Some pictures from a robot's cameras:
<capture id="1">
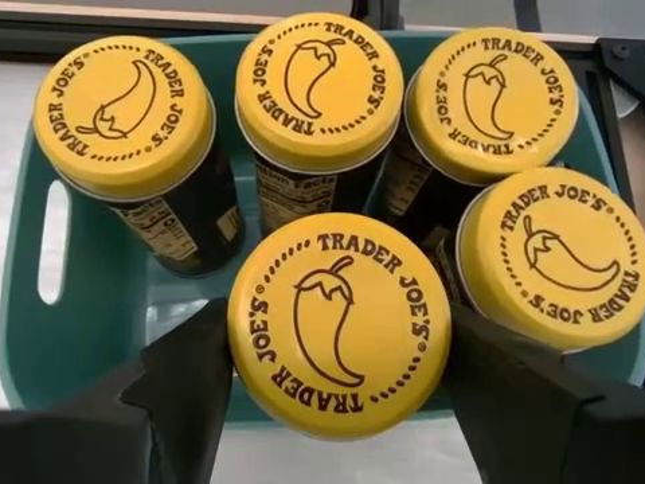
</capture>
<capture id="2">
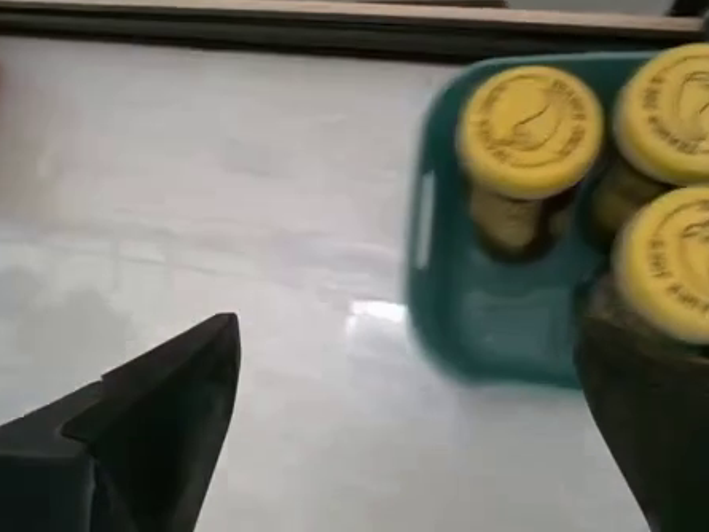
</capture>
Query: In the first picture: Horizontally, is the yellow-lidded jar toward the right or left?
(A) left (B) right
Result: A
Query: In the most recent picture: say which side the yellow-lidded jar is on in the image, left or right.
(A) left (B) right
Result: B
